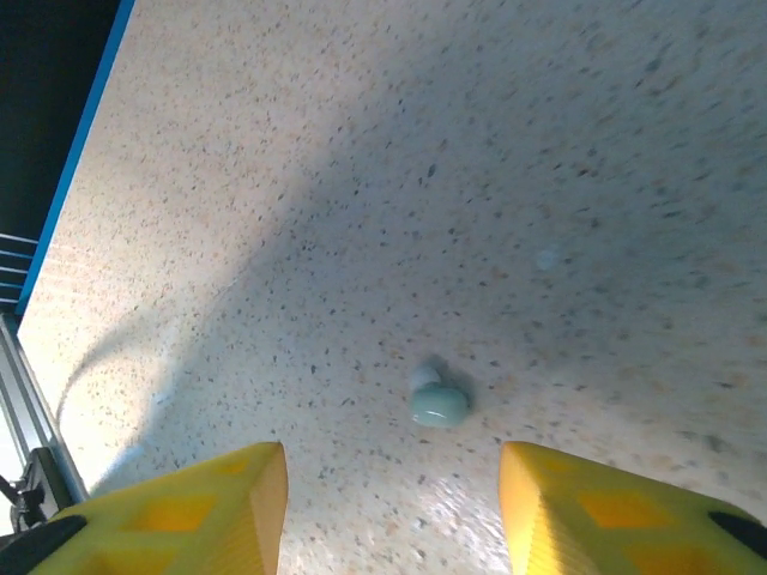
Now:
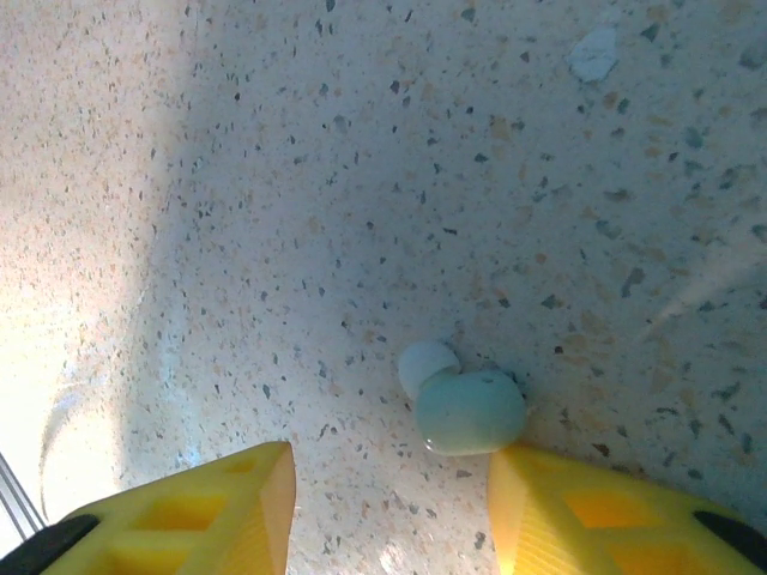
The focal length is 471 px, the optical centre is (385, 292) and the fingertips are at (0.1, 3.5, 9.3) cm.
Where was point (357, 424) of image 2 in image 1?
[369, 402]
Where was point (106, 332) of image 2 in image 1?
[189, 296]
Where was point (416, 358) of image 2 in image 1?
[418, 373]
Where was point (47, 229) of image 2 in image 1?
[161, 207]
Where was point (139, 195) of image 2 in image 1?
[259, 217]
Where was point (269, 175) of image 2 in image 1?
[361, 244]
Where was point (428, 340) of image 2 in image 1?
[427, 366]
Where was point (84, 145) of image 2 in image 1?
[223, 166]
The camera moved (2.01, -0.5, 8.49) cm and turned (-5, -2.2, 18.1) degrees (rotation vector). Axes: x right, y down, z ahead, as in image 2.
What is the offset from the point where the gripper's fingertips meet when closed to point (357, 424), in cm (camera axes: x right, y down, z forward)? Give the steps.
In image 1: (369, 402)
Lens distortion: small
Without the rotation = (369, 402) rotated by (5, 2.2, -18.1) degrees = (415, 357)
Disparity in y = 357 - 424 = -67 px
Pixels from centre = 357 - 292 = 65 px
Depth = (focal length * move down - pixels from centre * move ahead) / disparity = (471 * (-0.5) - 65 * 8.49) / (-67) = (-235.5 - 551.85) / (-67) = -787.35 / (-67) = 11.8 cm
Right of the camera = (x - centre x) * depth / focal length = (357 - 385) * 11.8 / 471 = -0.7 cm
Down from the camera = (y - centre y) * depth / focal length = (424 - 292) * 11.8 / 471 = 3.3 cm
From the fingertips = (right, down, depth) - fingertips = (-0.7, 3.3, 11.8) - (0.1, 3.5, 9.3) = (-0.8, -0.2, 2.5) cm
Would closing now pinch that exact spot? no
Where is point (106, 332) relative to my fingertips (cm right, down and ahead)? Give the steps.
In image 1: (189, 296)
Lens distortion: small
Without the rotation = (189, 296) rotated by (5, 2.2, -18.1) degrees = (214, 313)
Disparity in x = 214 - 106 = 108 px
Pixels from centre = 214 - 385 = -171 px
Depth = (focal length * move right - pixels from centre * move ahead) / disparity = (471 * 2.01 - (-171) * 8.49) / 108 = (946.71 - (-1451.79)) / 108 = 2398.5 / 108 = 22.2 cm
Right of the camera ≈ -13.3 cm
Down from the camera ≈ 1.9 cm
From the fingertips = (right, down, depth) - fingertips = (-13.3, 1.9, 22.2) - (0.1, 3.5, 9.3) = (-13.4, -1.6, 12.9) cm
Would closing now pinch that exact spot? no
